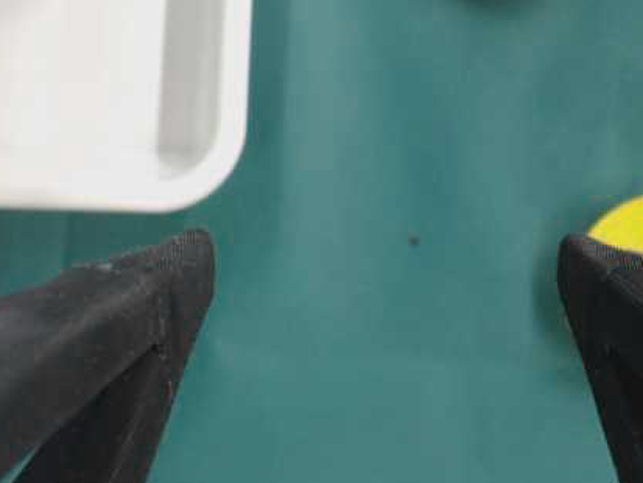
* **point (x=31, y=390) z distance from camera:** 4.0 in
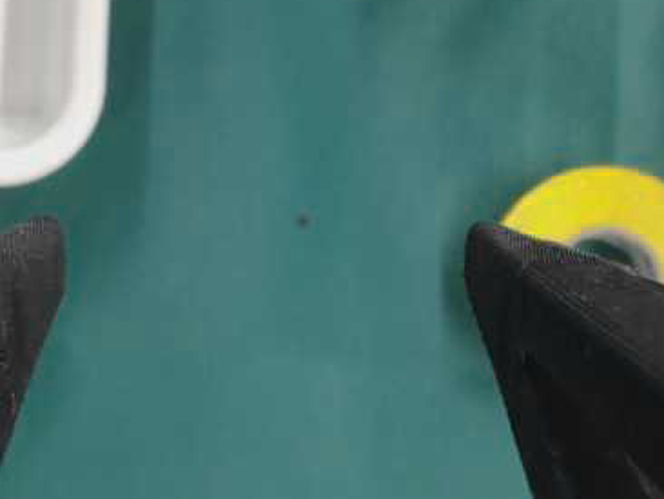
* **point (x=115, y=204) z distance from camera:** 15.1 in
